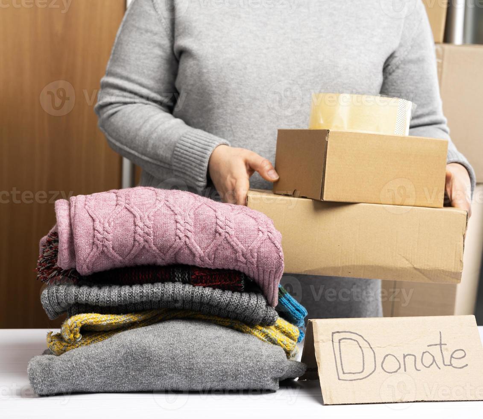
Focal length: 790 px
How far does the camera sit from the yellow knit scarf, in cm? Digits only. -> 95.0
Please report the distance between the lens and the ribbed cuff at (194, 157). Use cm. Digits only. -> 121.1
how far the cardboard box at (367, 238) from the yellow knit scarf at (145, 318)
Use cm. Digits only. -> 31.2
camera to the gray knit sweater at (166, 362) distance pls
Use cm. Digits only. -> 89.9
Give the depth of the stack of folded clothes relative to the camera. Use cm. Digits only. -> 92.5
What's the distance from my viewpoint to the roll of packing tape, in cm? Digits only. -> 105.7
